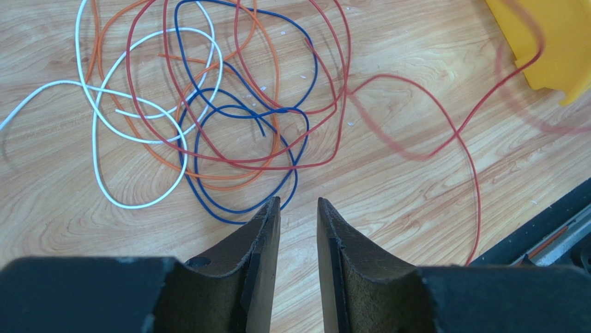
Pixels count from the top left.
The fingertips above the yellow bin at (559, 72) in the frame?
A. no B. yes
A. no
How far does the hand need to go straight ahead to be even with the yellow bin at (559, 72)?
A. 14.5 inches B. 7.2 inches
B. 7.2 inches
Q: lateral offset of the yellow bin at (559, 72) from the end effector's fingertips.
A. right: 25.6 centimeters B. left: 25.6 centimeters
A. right: 25.6 centimeters
